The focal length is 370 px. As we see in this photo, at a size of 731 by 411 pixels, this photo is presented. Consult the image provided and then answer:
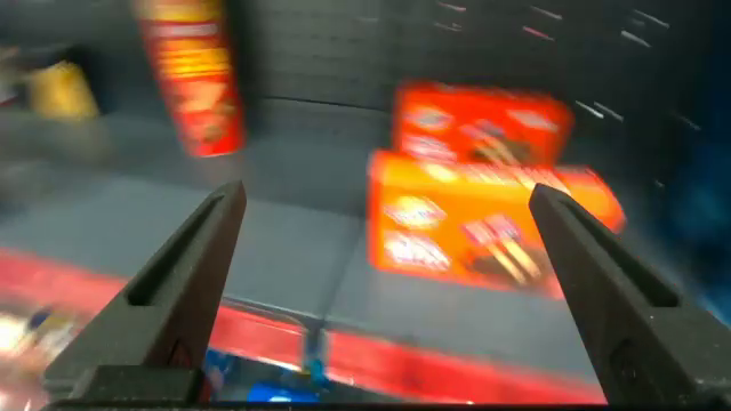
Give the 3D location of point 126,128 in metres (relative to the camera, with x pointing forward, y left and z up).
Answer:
(0.519, 0.334, 0.107)

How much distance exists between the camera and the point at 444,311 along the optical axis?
0.977 ft

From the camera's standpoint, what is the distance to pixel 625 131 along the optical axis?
0.447 metres

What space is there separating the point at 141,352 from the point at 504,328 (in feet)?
0.899

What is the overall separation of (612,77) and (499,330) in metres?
0.325

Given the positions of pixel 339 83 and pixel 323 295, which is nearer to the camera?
pixel 323 295

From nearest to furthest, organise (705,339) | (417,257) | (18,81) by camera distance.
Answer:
(705,339) < (417,257) < (18,81)

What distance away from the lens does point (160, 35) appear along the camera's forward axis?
408 mm

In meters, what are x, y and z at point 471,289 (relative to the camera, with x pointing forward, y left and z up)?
(0.310, -0.089, -0.071)

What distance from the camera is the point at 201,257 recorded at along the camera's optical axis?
88 mm

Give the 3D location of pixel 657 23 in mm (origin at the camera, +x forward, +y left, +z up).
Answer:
(377, -299, 185)

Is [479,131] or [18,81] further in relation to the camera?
[18,81]

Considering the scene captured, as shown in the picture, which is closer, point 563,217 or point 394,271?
point 563,217

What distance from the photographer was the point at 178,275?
0.083 meters

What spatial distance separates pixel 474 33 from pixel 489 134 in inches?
4.55

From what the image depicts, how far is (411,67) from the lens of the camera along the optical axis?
462 mm

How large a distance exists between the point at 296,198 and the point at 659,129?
431 millimetres

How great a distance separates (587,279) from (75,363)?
108mm

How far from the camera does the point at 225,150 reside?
0.480 metres

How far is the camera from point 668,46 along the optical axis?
0.386m

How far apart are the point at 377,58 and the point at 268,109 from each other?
0.577 feet

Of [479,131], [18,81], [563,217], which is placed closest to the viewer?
[563,217]

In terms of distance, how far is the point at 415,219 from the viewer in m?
0.290
